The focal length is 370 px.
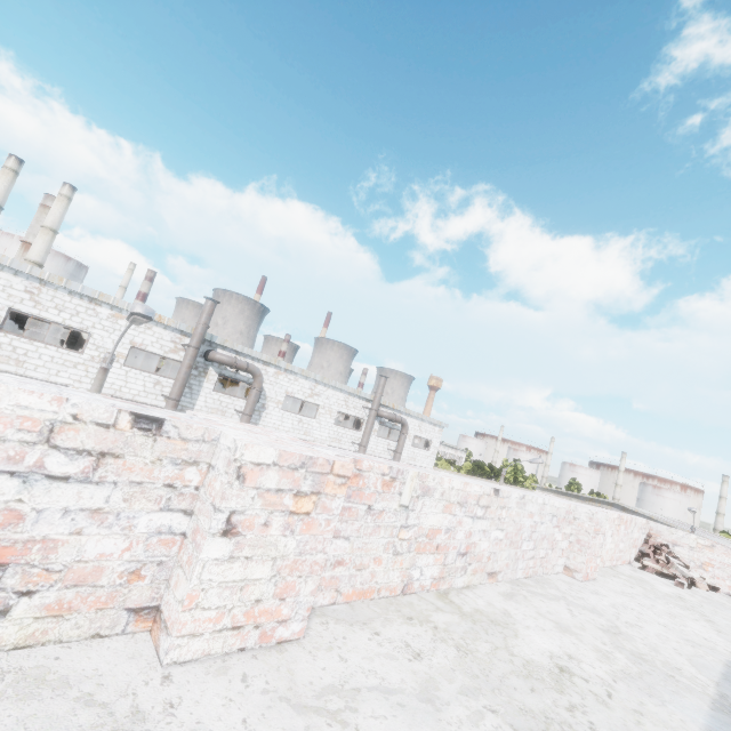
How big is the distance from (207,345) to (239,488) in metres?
20.6

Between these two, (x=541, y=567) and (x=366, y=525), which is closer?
(x=366, y=525)

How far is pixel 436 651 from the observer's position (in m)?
1.88

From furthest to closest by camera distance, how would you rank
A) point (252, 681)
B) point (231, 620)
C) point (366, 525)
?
point (366, 525) → point (231, 620) → point (252, 681)

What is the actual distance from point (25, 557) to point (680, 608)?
623cm

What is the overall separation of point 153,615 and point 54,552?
1.51ft

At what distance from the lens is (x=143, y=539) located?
1.37 metres

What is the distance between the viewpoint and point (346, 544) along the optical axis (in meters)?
2.04

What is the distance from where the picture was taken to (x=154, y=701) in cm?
113

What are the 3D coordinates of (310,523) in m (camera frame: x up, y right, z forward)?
(-0.70, -0.25, 1.62)

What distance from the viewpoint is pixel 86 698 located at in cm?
108

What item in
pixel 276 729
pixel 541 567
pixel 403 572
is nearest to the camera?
pixel 276 729

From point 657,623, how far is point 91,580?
4.69 meters

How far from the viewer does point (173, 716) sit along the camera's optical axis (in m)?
1.10

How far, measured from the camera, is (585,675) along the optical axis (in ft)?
6.88

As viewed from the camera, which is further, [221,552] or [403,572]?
[403,572]

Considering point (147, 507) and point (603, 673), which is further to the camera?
point (603, 673)

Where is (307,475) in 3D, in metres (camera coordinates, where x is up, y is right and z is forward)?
(-0.48, -0.25, 1.59)

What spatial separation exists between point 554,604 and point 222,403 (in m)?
20.4

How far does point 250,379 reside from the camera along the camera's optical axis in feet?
72.3

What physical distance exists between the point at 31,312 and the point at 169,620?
19.7 m

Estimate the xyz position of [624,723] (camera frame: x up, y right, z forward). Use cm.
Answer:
(-172, 124, 175)

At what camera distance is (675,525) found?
33.8 m
